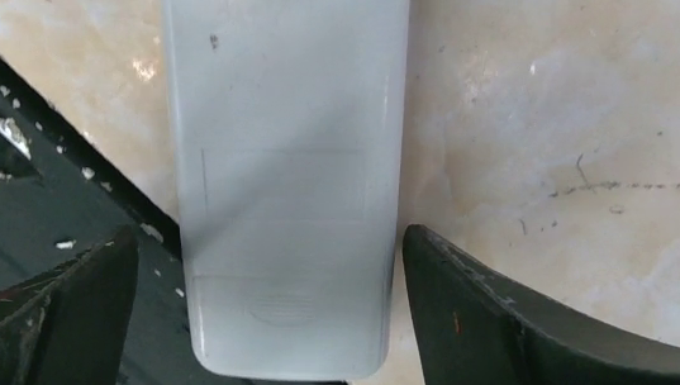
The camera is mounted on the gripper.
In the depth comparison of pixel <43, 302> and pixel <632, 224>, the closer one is pixel <43, 302>.
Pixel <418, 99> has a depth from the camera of 0.14 m.
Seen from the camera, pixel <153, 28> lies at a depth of 0.13 m.
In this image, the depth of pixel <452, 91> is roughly 0.14 m.
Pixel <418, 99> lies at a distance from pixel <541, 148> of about 0.03 m.
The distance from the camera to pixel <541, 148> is 0.14 m.
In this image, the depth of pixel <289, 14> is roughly 0.11 m.
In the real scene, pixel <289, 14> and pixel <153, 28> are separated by 0.04 m, point to point.
